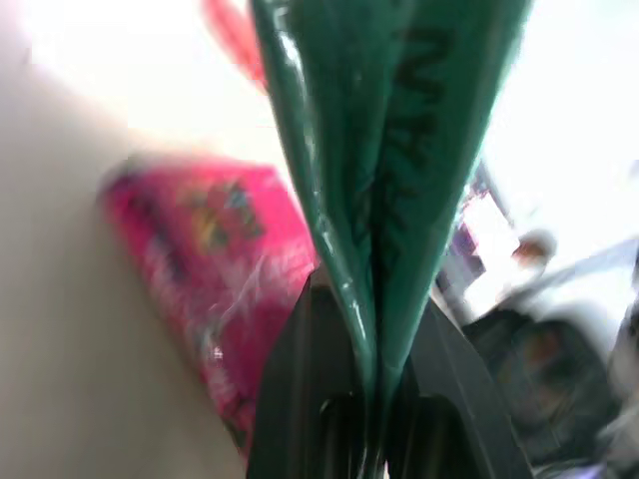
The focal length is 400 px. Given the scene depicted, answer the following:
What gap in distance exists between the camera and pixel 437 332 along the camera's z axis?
2.62 inches

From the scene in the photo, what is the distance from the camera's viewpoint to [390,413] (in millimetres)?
62

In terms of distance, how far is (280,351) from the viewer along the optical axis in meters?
0.06

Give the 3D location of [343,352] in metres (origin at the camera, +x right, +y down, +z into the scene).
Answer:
(0.004, 0.017, 0.061)

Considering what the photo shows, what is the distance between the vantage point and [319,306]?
2.71 inches

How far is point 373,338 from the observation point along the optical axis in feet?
0.20

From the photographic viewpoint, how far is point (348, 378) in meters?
0.06

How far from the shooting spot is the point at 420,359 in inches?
2.41

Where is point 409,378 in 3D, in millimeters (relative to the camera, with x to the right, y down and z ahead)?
(14, 21, 60)

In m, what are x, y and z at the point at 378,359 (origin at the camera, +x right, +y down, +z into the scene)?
(0.009, 0.019, 0.062)

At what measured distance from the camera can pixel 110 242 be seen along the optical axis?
0.468ft

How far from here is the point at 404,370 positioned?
61 millimetres
